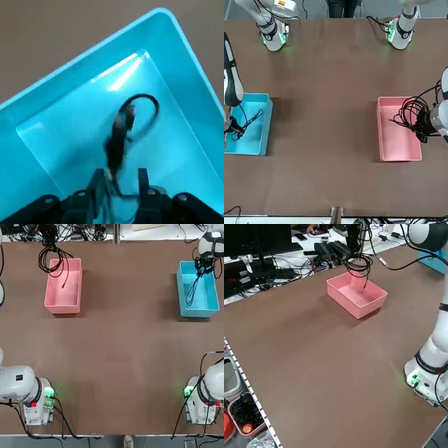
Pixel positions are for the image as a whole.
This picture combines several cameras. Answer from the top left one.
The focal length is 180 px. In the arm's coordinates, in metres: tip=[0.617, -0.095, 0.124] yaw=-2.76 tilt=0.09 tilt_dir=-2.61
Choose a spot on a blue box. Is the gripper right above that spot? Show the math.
Blue box: at (206, 130)
Spot straight below the gripper: (120, 142)
Offset right in the image ≈ 0.111 m
Offset up in the image ≈ 0.022 m
Image right, in the arm's axes = (cos(yaw), sin(yaw)) = (cos(-2.76), sin(-2.76)) = (-0.928, -0.372)
Image up, in the arm's axes = (-sin(yaw), cos(yaw)) = (0.372, -0.928)
Move = offset right * image right + offset up * image up = 0.111 * (-0.928, -0.372) + 0.022 * (0.372, -0.928) = (-0.095, -0.062) m
Goal = tip + move = (0.617, -0.095) + (-0.095, -0.062) = (0.522, -0.157) m
Distance to move = sqrt((-0.095)^2 + (-0.062)^2) = 0.113 m
Lined up (within 0.02 m)? 0.113 >= 0.02, so no
